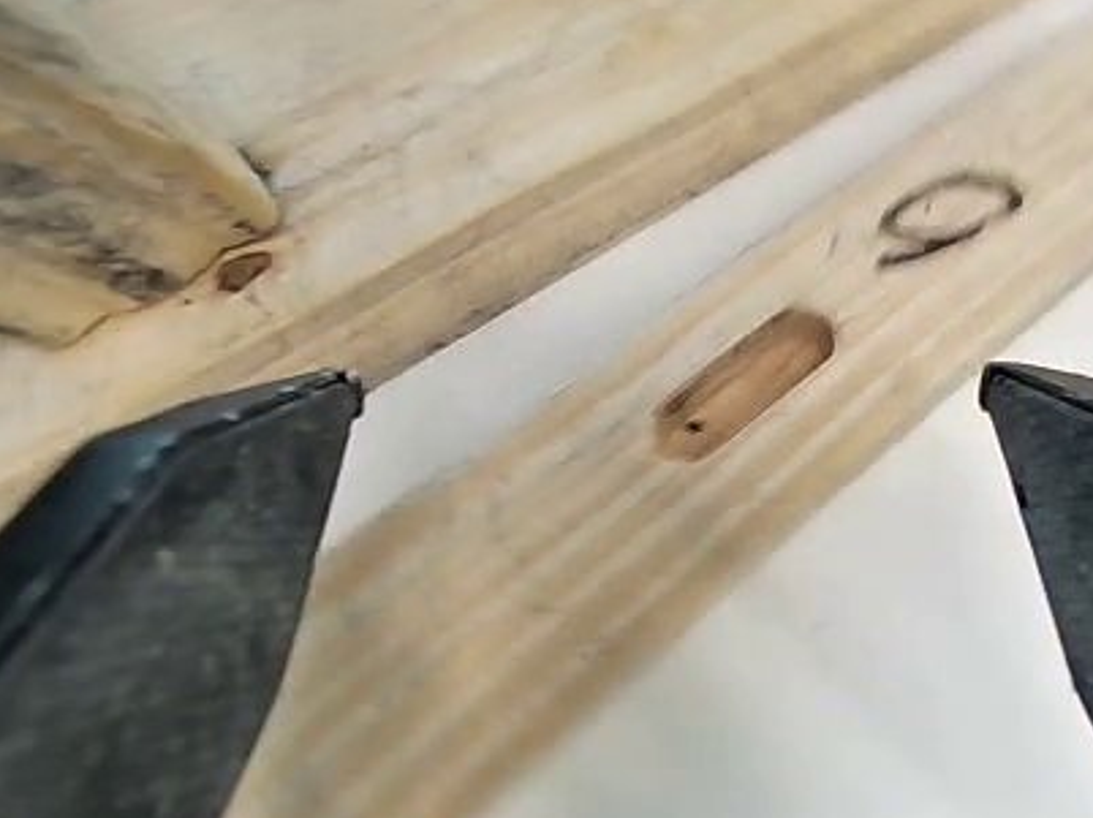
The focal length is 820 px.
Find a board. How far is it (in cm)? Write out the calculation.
Position in the image: (498, 599)
Endpoints: (576, 389), (741, 573)
Size in the image = √((741 − 576)² + (573 − 389)²) = 247 px
True size ≈ 3.8 cm
Depth = focal length × true size ÷ size in the image = 820 × 3.8 ÷ 247 = 12.6 cm
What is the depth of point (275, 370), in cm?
13.3
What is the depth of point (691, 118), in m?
0.15
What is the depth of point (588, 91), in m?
0.15
